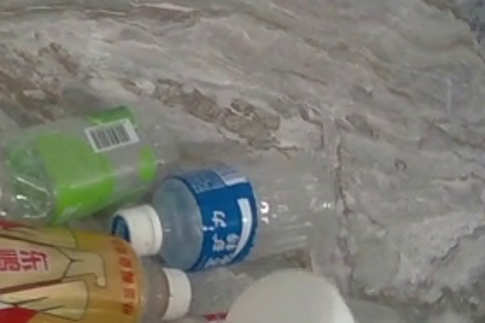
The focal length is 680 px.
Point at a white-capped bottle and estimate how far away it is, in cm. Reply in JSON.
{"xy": [216, 216], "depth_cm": 42.3}
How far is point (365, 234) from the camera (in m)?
0.567
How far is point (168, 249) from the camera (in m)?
0.424
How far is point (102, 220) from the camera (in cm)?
42.7
